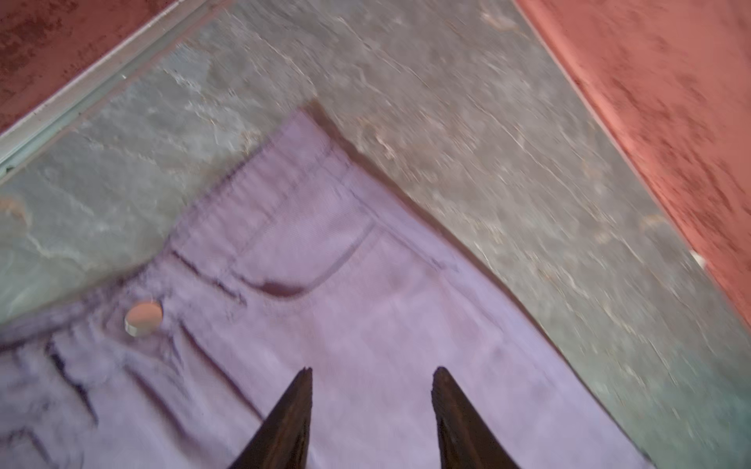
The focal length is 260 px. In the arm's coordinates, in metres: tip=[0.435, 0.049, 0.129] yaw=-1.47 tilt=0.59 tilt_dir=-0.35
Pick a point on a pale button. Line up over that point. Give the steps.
Pale button: pixel (143, 317)
Spot straight below the gripper: (332, 310)
Offset right in the image: about -0.125 m
Offset up in the image: about 0.004 m
Image right, in the arm's axes = (cos(yaw), sin(yaw)) = (cos(-1.47), sin(-1.47)) = (0.101, -0.995)
Image up, in the arm's axes = (-sin(yaw), cos(yaw)) = (0.995, 0.101)
Move = offset right * image right + offset up * image up = -0.125 * (0.101, -0.995) + 0.004 * (0.995, 0.101) = (-0.009, 0.125) m
Target = tip + move = (0.435, 0.049) + (-0.009, 0.125) = (0.426, 0.174) m
Length of the move = sqrt((-0.009)^2 + 0.125^2) = 0.125 m
Lined up to begin with (within 0.02 m)? 0.125 >= 0.02, so no
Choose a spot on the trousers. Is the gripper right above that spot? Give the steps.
Trousers: pixel (365, 309)
Spot straight below the gripper: (332, 310)
Offset right in the image: about 0.026 m
Offset up in the image: about -0.001 m
Image right, in the arm's axes = (cos(yaw), sin(yaw)) = (cos(-1.47), sin(-1.47)) = (0.101, -0.995)
Image up, in the arm's axes = (-sin(yaw), cos(yaw)) = (0.995, 0.101)
Move = offset right * image right + offset up * image up = 0.026 * (0.101, -0.995) + (-0.001) * (0.995, 0.101) = (0.002, -0.026) m
Target = tip + move = (0.435, 0.049) + (0.002, -0.026) = (0.437, 0.023) m
Length of the move = sqrt(0.002^2 + (-0.026)^2) = 0.026 m
Lined up (within 0.02 m)? 0.026 >= 0.02, so no
